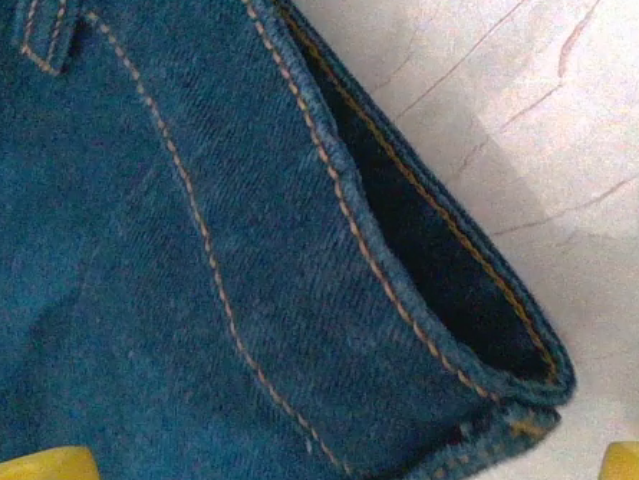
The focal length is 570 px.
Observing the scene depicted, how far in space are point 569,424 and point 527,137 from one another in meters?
0.056

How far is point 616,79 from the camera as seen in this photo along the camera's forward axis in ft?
0.308

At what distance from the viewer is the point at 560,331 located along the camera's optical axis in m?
0.105

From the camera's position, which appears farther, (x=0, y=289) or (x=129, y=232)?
(x=0, y=289)

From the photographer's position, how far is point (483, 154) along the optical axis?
0.358 ft

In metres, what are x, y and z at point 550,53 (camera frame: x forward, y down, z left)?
(0.100, -0.033, -0.041)

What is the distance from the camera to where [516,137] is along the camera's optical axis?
0.105 metres

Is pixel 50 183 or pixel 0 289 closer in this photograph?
pixel 50 183

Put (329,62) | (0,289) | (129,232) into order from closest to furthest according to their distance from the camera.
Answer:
(329,62) < (129,232) < (0,289)

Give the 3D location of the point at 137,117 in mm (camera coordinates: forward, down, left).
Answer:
(131, -28, 41)

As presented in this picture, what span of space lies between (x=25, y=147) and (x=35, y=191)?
0.013 meters

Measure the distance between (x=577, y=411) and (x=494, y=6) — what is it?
0.256 feet

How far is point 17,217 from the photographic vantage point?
0.170m

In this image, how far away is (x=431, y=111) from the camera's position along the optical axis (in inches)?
4.50

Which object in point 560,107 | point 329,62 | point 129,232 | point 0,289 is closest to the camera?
point 560,107

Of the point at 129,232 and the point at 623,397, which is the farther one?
the point at 129,232

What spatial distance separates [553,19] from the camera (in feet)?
0.323

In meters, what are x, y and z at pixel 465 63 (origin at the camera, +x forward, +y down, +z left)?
(0.109, -0.034, -0.028)

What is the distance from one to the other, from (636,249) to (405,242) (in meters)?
0.042

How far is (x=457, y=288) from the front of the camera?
111 mm

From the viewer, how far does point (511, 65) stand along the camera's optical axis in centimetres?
10.4

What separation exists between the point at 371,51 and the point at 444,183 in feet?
0.106

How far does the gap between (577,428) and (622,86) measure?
0.208 feet
